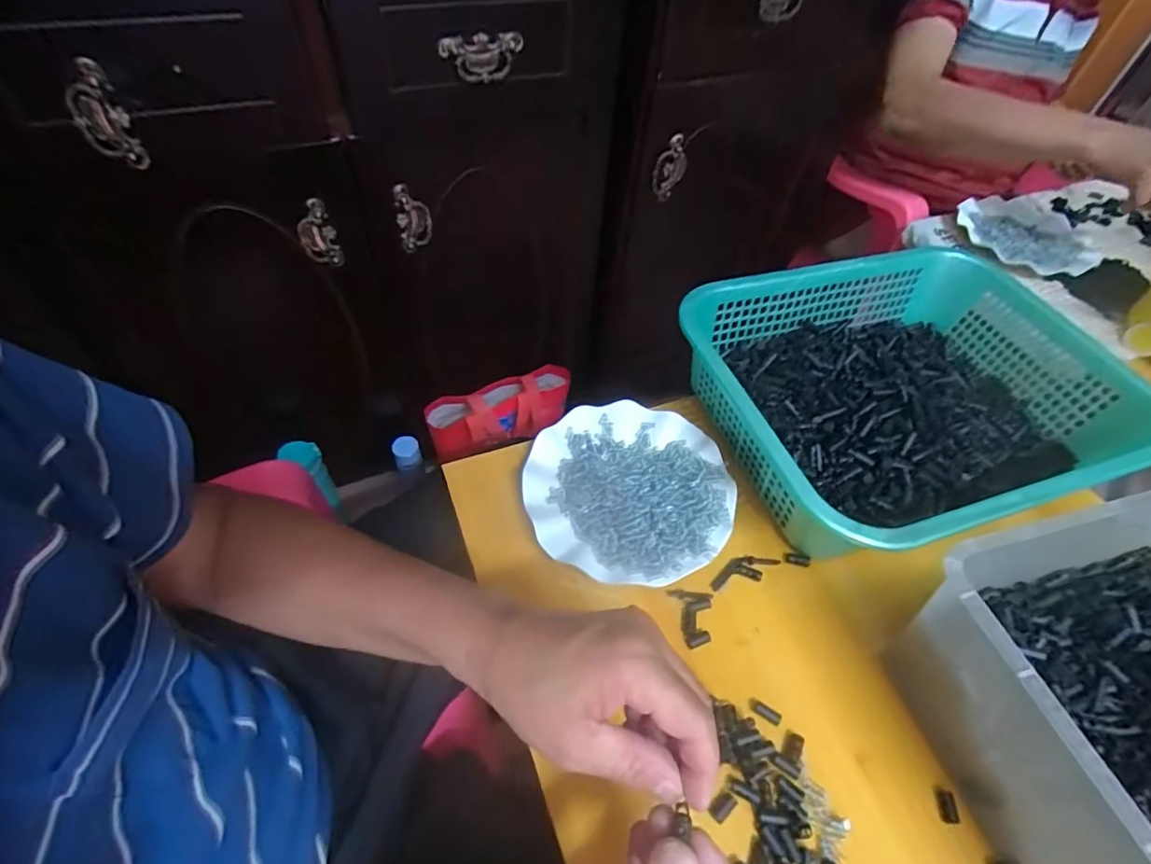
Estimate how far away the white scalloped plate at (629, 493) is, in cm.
49.5
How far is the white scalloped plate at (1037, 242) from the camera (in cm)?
81.6
